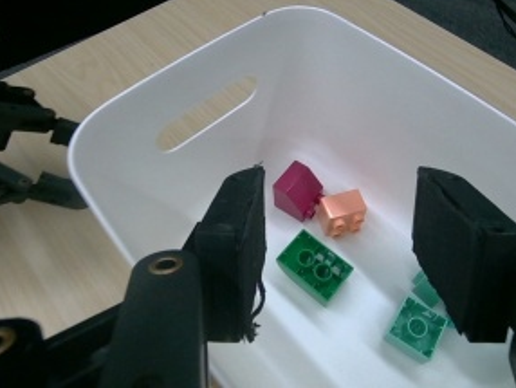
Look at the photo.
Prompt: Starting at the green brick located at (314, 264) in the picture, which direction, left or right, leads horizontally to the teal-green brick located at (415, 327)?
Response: right

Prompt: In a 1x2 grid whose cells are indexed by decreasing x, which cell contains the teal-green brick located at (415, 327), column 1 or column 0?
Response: column 0

